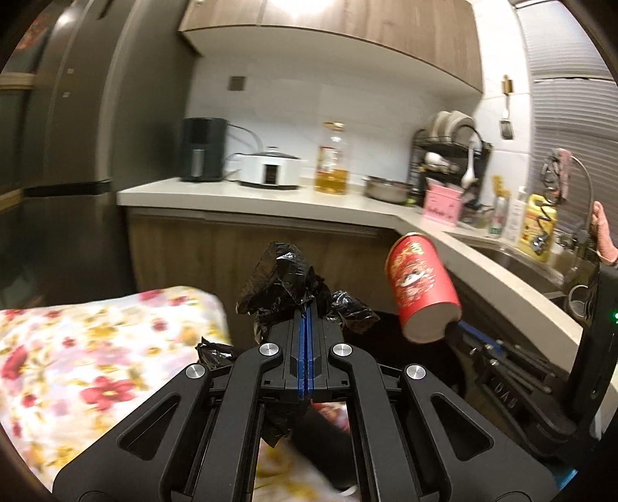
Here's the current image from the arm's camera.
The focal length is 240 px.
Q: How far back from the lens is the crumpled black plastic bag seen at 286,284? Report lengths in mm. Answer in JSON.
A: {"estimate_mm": 120}
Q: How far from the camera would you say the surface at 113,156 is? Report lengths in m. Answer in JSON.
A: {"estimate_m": 0.55}
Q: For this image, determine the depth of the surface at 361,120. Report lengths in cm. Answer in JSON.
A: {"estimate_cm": 116}
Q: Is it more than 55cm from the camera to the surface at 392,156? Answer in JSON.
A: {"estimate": true}
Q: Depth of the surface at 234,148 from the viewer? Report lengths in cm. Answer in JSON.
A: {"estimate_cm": 113}
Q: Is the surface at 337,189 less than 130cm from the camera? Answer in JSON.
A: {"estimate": true}
